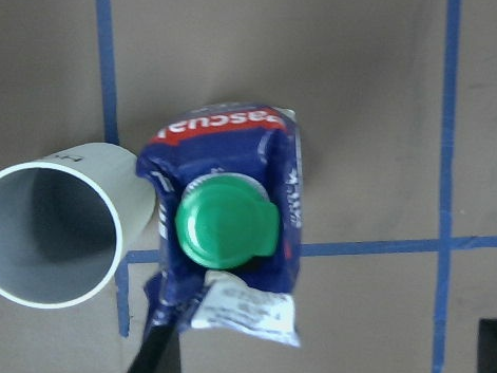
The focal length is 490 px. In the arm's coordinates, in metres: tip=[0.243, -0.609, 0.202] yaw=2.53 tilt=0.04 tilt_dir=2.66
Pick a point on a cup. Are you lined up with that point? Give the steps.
Cup: pixel (51, 224)
Going straight down, the gripper lands at: (294, 204)
Gap right in the picture: about -0.172 m
Gap up in the picture: about -0.007 m
Picture right, in the arm's axes = (cos(yaw), sin(yaw)) = (cos(2.53), sin(2.53)) = (-0.819, 0.574)
Picture up, in the arm's axes = (-sin(yaw), cos(yaw)) = (-0.574, -0.819)
Move = gap right * picture right + gap up * picture up = -0.172 * (-0.819, 0.574) + (-0.007) * (-0.574, -0.819) = (0.145, -0.093) m
New position = tip + move = (0.243, -0.609) + (0.145, -0.093) = (0.388, -0.702) m
Length of the move = sqrt(0.145^2 + (-0.093)^2) = 0.172 m
Lined up (within 0.02 m)? 0.172 >= 0.02, so no
